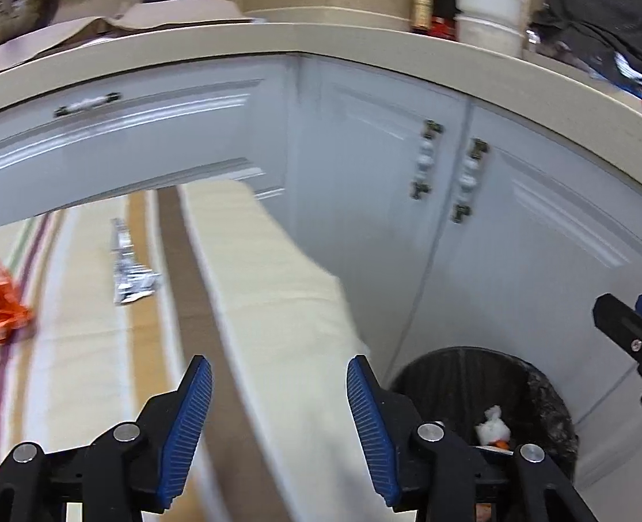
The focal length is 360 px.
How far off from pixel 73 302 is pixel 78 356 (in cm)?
5.6

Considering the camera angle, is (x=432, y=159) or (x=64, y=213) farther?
(x=432, y=159)

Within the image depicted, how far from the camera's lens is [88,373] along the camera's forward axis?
17.5 cm

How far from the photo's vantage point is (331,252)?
79.1 cm

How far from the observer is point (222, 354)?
0.661ft

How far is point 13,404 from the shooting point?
144 mm

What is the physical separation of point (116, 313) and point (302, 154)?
0.618m

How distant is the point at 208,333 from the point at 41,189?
52.8 centimetres

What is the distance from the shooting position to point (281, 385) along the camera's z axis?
0.189m

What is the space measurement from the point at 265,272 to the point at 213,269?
0.134ft

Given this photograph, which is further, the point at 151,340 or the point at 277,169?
the point at 277,169

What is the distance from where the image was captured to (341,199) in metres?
0.696

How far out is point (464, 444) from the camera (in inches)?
2.91

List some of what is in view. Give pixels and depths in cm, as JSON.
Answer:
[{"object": "silver foil wrapper", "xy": [126, 271], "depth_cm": 23.2}, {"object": "striped tabletop", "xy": [60, 424], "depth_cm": 14.4}]

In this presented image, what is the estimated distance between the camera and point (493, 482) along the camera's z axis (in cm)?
6.5

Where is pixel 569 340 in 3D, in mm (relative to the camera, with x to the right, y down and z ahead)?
(317, 94, 360)

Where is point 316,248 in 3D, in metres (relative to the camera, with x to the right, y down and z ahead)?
(-0.011, -0.030, 0.850)

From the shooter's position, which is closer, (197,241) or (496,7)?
(197,241)
